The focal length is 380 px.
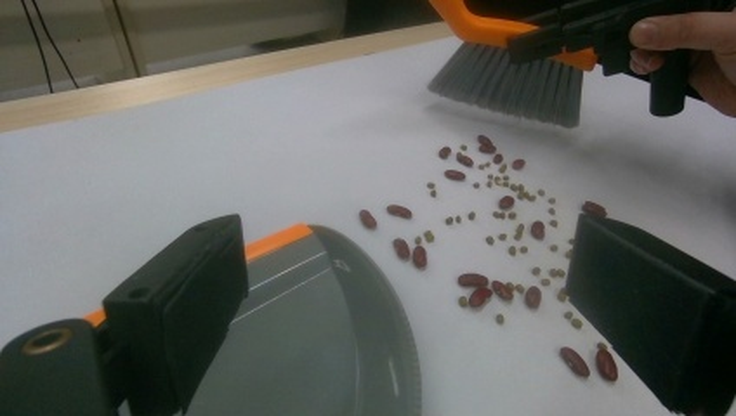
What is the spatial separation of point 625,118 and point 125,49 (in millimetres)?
1398

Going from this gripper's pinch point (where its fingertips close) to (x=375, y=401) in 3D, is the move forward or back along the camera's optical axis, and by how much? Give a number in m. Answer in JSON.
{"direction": "forward", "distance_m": 0.055}

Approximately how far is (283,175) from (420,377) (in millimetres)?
168

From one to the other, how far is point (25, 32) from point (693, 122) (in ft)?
4.705

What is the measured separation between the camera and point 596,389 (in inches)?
7.20

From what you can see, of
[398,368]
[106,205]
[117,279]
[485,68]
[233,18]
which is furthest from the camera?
[233,18]

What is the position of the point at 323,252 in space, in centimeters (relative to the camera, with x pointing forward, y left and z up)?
(21.7, 2.6, -2.5)

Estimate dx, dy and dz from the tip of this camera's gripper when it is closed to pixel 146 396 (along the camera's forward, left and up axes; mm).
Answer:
(-50, 47, -24)

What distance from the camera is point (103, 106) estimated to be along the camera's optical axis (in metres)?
0.354

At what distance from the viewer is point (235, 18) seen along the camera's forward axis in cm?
138.7

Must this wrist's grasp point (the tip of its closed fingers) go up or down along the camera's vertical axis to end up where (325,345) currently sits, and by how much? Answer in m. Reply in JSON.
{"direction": "down", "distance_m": 0.059}

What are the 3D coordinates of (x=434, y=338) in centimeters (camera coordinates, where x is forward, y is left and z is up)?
(19.4, -3.4, -6.7)

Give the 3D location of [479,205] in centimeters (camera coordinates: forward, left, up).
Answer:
(27.6, -8.2, 0.2)

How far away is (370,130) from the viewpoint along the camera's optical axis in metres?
0.335

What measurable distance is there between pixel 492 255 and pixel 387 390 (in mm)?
112

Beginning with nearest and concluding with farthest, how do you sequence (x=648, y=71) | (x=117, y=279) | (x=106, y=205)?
1. (x=117, y=279)
2. (x=106, y=205)
3. (x=648, y=71)

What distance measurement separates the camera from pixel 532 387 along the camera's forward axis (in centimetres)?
18.0

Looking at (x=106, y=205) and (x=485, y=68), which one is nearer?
(x=106, y=205)

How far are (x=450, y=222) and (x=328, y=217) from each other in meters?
0.082

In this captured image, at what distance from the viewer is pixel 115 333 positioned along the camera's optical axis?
0.061 meters

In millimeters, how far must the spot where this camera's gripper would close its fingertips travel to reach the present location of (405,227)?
138

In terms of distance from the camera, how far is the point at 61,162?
26.1 cm

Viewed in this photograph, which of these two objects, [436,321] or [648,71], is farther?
[648,71]

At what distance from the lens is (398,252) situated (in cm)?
23.1

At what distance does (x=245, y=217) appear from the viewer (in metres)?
0.242

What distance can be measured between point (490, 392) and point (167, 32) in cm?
148.5
